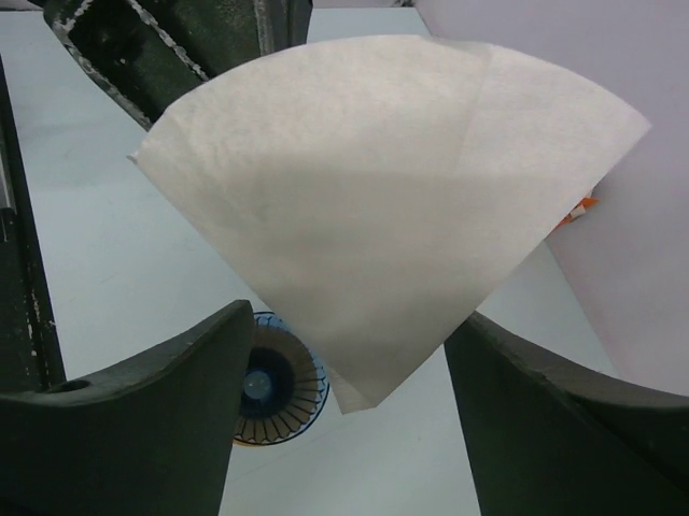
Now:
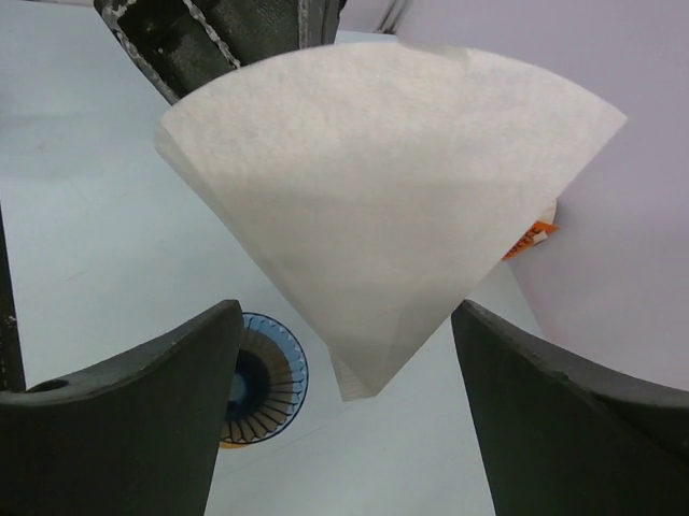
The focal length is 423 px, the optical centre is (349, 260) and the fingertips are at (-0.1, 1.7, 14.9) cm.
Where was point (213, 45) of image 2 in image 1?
[170, 51]
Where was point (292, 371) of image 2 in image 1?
[316, 368]
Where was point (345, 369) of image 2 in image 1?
[342, 381]
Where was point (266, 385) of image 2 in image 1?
[290, 382]
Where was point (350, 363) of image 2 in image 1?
[348, 376]
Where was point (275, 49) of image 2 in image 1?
[237, 48]
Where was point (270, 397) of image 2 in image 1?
[295, 395]
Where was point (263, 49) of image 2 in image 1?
[226, 49]
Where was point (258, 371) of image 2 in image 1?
[282, 368]
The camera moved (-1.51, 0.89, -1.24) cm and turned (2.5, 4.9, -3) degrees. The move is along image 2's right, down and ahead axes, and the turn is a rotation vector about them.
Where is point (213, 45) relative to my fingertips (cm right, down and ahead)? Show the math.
Match in image 1: (170, 51)
Lens distortion: small
With the camera's turn undone = (170, 51) rotated by (-2.5, -4.9, 3) degrees = (141, 56)
Disparity in x = 141 - 213 = -72 px
Pixels from centre = 141 - 349 = -208 px
Depth = (focal length * move right - pixels from centre * move ahead) / disparity = (423 * (-1.51) - (-208) * (-1.24)) / (-72) = (-638.73 - 257.92) / (-72) = -896.65 / (-72) = 12.5 cm
Right of the camera = (x - centre x) * depth / focal length = (213 - 349) * 12.5 / 423 = -4.0 cm
Down from the camera = (y - centre y) * depth / focal length = (45 - 260) * 12.5 / 423 = -6.4 cm
Offset = (right, down, depth) - fingertips = (-4.0, -6.4, 12.5) - (-0.1, 1.7, 14.9) = (-3.9, -8.1, -2.4) cm
Is that point where the fingertips would close? no
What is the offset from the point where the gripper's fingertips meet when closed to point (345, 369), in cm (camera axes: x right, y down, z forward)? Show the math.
Match in image 1: (342, 381)
Lens distortion: small
With the camera's turn undone = (342, 381) rotated by (-2.5, -4.9, 3) degrees = (298, 400)
Disparity in x = 298 - 345 = -47 px
Pixels from centre = 298 - 349 = -51 px
Depth = (focal length * move right - pixels from centre * move ahead) / disparity = (423 * (-1.51) - (-51) * (-1.24)) / (-47) = (-638.73 - 63.24) / (-47) = -701.97 / (-47) = 14.9 cm
Right of the camera = (x - centre x) * depth / focal length = (345 - 349) * 14.9 / 423 = -0.1 cm
Down from the camera = (y - centre y) * depth / focal length = (369 - 260) * 14.9 / 423 = 3.8 cm
Offset = (right, down, depth) - fingertips = (-0.1, 3.8, 14.9) - (-0.1, 1.7, 14.9) = (0.0, 2.1, 0.0) cm
Is that point where the fingertips would close? maybe
